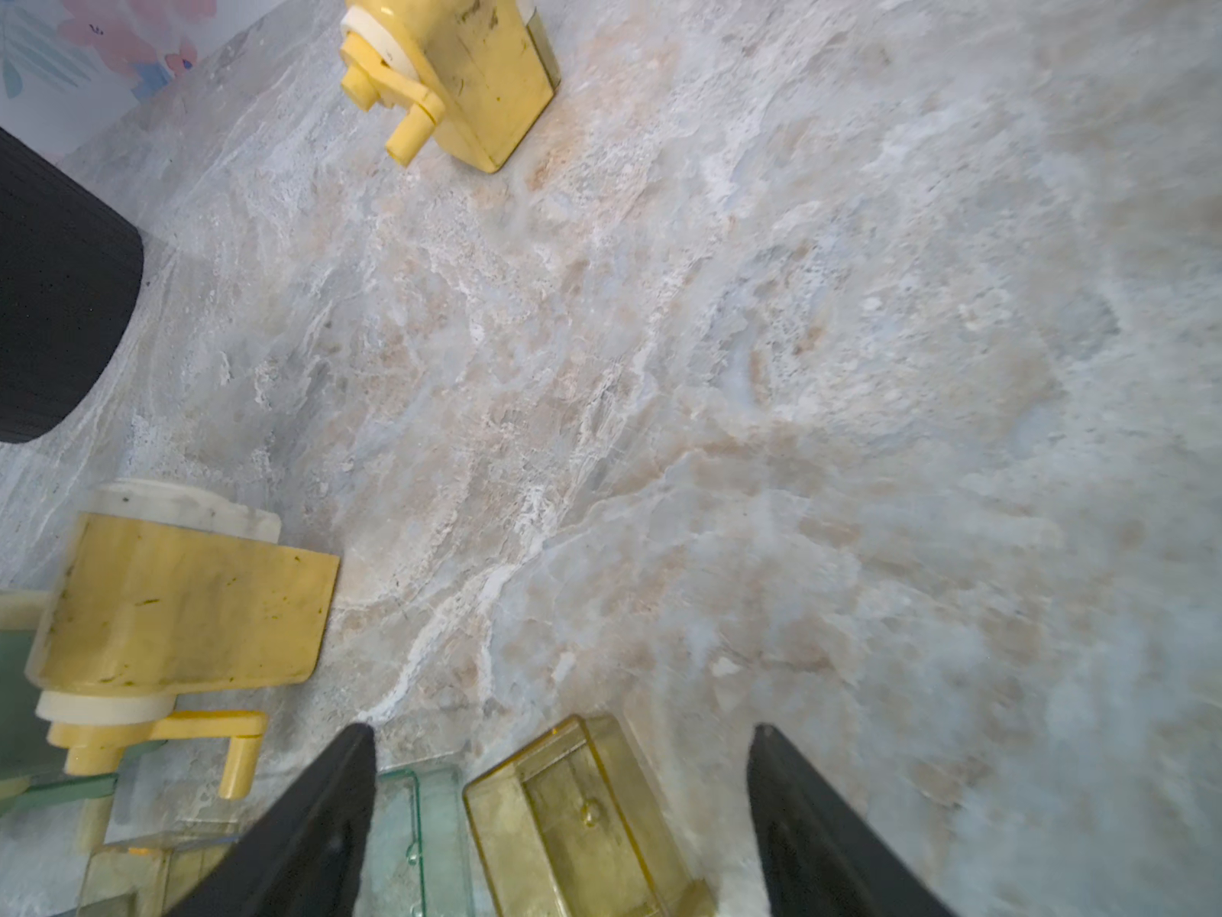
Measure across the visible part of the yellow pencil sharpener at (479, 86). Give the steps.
Physical size ≈ 10.1 cm
Edges: (342, 86), (557, 86)
Size in the image = 557 - 342 = 215 px
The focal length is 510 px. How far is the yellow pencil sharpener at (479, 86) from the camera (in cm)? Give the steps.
Distance = focal length * physical size / size in the image = 510 * 10.1 / 215 = 24.0 cm
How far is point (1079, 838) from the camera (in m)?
0.12
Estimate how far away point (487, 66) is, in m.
0.23
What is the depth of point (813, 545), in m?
0.16
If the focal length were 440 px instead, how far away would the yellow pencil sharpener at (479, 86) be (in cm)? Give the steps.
Distance = focal length * physical size / size in the image = 440 * 10.1 / 215 = 20.7 cm
